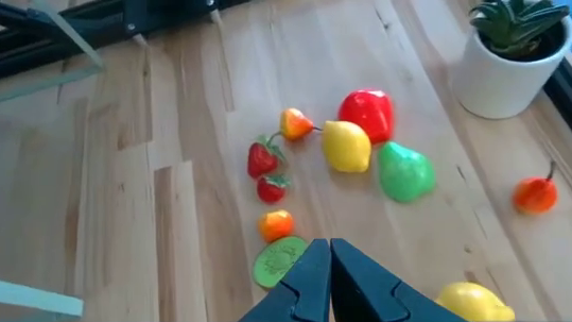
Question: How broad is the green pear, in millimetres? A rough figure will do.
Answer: Best guess: 48 millimetres.

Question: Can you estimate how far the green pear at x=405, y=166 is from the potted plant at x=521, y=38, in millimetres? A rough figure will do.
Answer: Straight line: 133 millimetres.

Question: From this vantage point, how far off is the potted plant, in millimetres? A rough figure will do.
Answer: It's roughly 272 millimetres from the lens.

